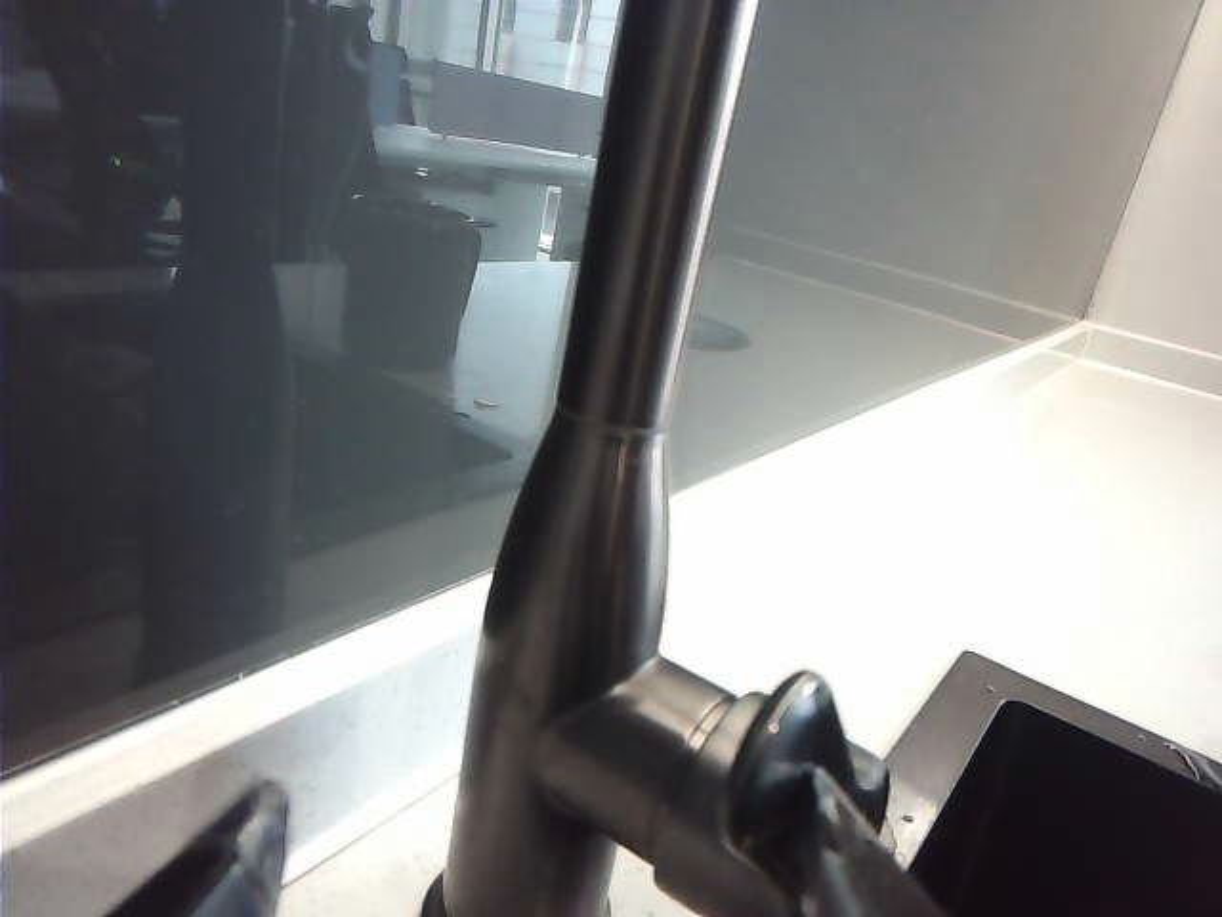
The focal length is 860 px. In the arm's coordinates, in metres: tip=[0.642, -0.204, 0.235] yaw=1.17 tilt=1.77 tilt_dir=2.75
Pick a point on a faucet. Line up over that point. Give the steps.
Faucet: pixel (604, 746)
Going straight down, the gripper lands: below the picture
Gap right in the picture ≈ 0.009 m
Gap up in the picture ≈ 0.073 m
Picture right, in the arm's axes = (cos(yaw), sin(yaw)) = (cos(1.17), sin(1.17)) = (0.390, 0.921)
Picture up, in the arm's axes = (-sin(yaw), cos(yaw)) = (-0.921, 0.390)
Move = gap right × picture right + gap up × picture up = 0.009 × (0.390, 0.921) + 0.073 × (-0.921, 0.390) = (-0.064, 0.037) m
Target = tip + move = (0.642, -0.204) + (-0.064, 0.037) = (0.578, -0.167) m
Length of the move = √((-0.064)² + 0.037²) = 0.074 m
Lined up to begin with (within 0.02 m)? 0.074 ≥ 0.02, so no
